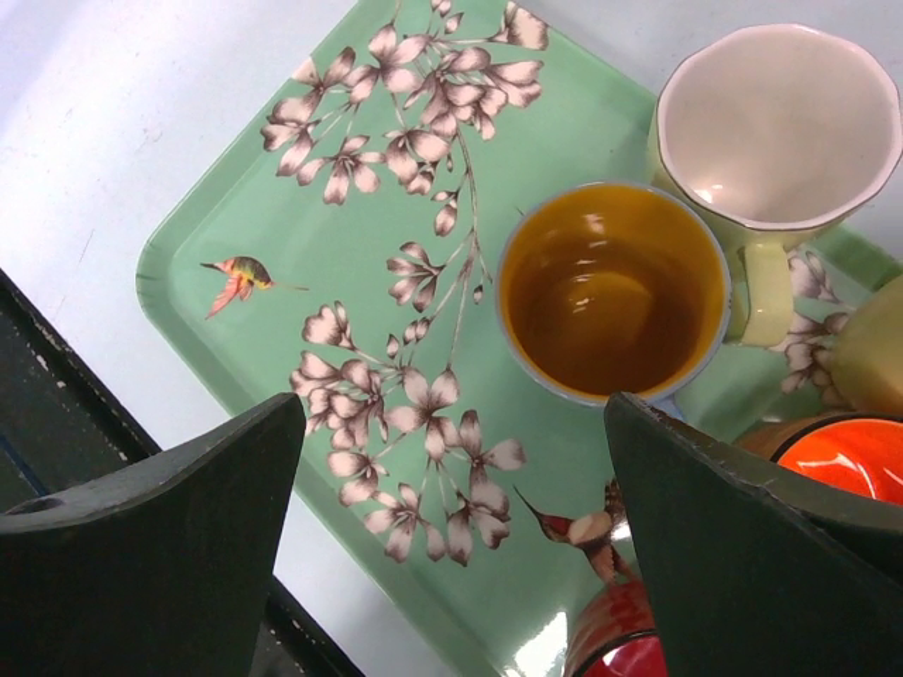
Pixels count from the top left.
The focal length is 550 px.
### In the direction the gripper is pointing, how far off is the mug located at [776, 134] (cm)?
About 15.1cm.

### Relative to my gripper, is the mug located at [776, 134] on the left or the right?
Right, that's it.

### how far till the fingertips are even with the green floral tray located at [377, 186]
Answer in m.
Estimated 0.221m.

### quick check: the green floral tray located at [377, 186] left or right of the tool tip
I'm going with left.

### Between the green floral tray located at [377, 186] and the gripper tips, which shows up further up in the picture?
The green floral tray located at [377, 186] is further up in the picture.

